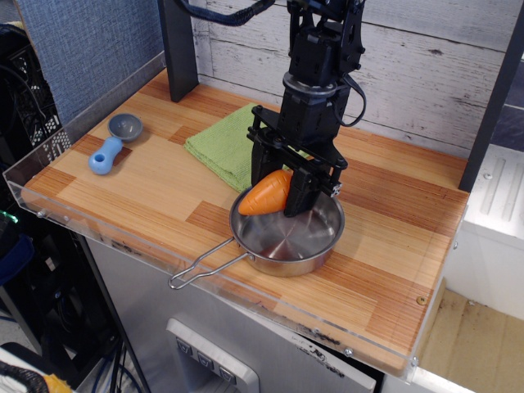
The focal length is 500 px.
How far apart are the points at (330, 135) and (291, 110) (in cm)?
4.4
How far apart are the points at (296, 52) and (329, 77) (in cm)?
3.0
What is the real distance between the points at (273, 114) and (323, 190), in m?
0.081
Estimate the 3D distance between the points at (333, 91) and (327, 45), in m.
0.037
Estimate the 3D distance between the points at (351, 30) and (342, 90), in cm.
4.9
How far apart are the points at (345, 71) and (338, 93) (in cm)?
2.1
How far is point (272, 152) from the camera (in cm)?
41.5
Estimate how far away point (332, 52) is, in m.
0.345
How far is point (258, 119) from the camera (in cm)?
42.1
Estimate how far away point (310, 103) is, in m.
0.361
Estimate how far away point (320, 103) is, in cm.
36.8
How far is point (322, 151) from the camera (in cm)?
37.5
